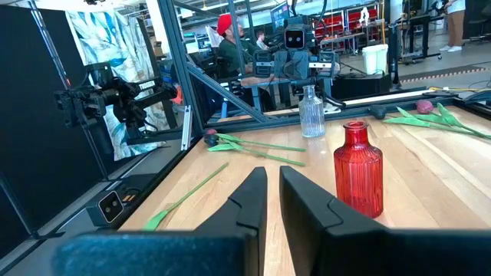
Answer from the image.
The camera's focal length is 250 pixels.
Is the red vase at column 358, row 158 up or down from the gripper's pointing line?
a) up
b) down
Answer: b
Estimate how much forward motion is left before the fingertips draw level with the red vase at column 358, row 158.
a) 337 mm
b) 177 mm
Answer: b
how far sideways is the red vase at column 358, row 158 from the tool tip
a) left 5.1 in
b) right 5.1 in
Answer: b
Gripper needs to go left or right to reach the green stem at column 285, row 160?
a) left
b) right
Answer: b
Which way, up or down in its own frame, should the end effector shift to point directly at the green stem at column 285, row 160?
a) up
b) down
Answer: b
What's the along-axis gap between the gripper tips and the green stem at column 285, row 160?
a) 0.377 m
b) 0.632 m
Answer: a
